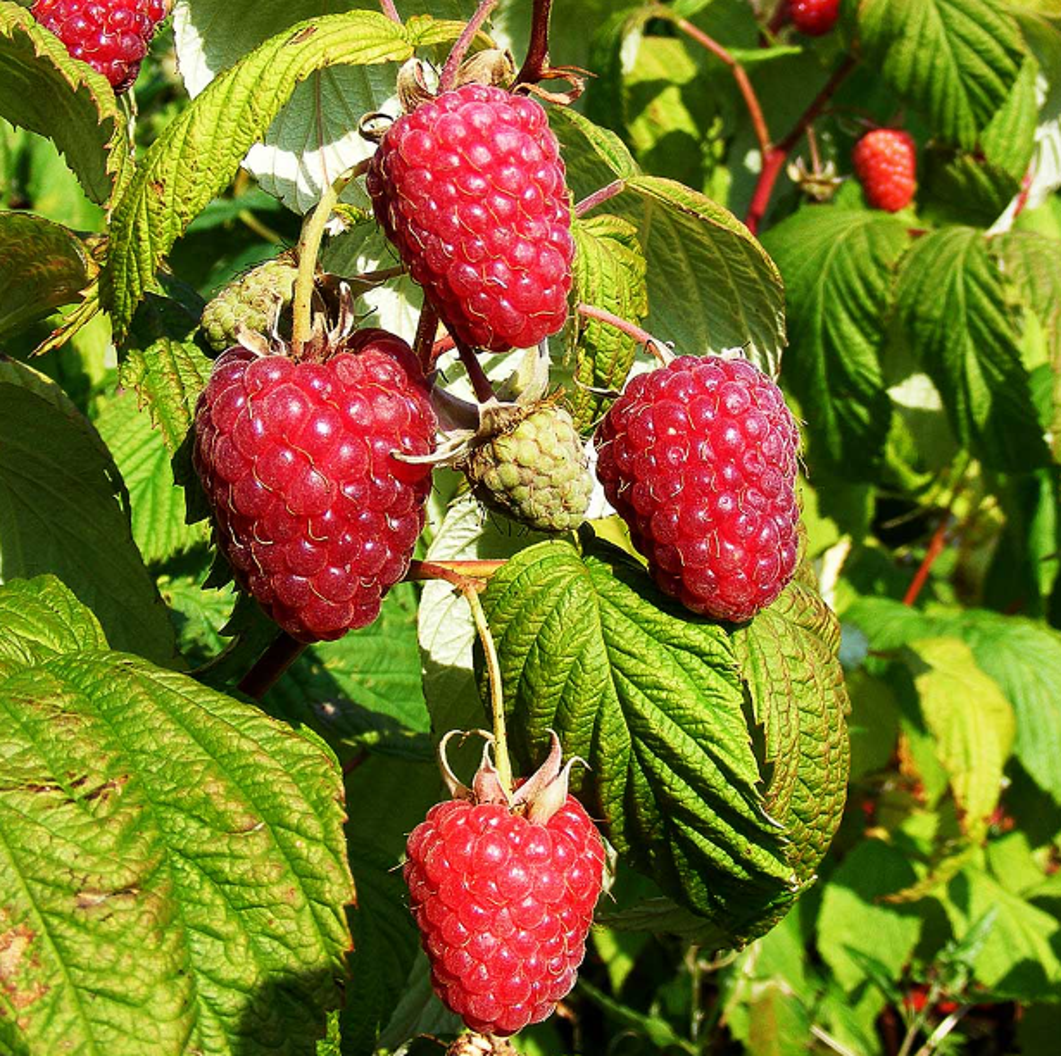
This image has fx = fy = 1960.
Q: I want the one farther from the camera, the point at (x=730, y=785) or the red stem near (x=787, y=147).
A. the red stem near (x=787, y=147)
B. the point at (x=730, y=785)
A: A. the red stem near (x=787, y=147)
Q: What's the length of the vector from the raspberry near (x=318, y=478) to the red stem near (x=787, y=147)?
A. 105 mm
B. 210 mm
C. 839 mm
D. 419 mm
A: B. 210 mm
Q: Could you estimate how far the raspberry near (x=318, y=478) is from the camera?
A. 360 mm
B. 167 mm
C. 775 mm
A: B. 167 mm
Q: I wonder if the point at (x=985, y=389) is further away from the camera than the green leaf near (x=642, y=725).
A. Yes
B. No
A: A. Yes
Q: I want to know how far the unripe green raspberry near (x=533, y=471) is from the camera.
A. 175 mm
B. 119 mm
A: A. 175 mm
